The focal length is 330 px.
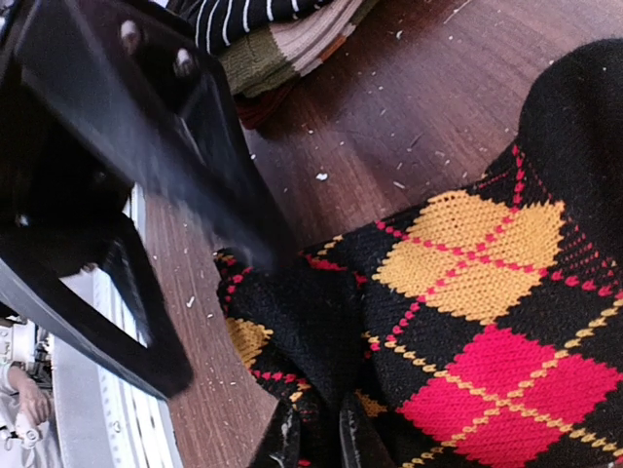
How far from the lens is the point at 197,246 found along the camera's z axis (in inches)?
6.97

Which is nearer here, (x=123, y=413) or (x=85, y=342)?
(x=85, y=342)

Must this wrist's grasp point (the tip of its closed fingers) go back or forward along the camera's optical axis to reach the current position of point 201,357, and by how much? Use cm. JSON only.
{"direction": "forward", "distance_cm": 6.2}

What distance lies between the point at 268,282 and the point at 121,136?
0.176 ft

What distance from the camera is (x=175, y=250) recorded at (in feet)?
0.634

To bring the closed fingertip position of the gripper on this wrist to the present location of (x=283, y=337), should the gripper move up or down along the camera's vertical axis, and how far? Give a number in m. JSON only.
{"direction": "up", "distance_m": 0.026}

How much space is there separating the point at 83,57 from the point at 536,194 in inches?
4.01

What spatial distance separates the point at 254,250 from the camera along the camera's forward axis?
60 millimetres

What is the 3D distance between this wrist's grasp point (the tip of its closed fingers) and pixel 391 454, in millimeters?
27

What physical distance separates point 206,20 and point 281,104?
0.195 ft

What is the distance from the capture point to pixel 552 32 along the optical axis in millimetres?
77

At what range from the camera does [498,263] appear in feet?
0.229

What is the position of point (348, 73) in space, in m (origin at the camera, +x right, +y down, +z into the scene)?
(0.014, -0.068, 0.131)

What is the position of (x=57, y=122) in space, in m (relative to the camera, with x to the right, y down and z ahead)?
(-0.072, -0.030, 0.069)

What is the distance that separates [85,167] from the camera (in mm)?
90

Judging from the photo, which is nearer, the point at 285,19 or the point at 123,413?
the point at 285,19

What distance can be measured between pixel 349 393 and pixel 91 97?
0.094 metres

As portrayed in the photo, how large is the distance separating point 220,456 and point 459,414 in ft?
0.399

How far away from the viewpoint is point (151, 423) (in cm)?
17.7

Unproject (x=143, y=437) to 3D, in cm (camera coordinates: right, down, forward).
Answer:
(-12.3, 14.6, 18.2)

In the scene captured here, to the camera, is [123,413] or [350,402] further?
[123,413]

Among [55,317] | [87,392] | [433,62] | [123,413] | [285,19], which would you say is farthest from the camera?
[87,392]

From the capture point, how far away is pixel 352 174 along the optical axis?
0.388 feet

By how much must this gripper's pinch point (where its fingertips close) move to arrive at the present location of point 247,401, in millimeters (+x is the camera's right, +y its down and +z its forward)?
(-31, 18, 35)

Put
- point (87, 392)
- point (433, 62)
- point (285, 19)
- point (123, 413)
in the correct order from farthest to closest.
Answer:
point (87, 392) → point (123, 413) → point (285, 19) → point (433, 62)

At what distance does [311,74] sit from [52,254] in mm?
132

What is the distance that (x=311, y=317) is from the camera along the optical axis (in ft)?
0.287
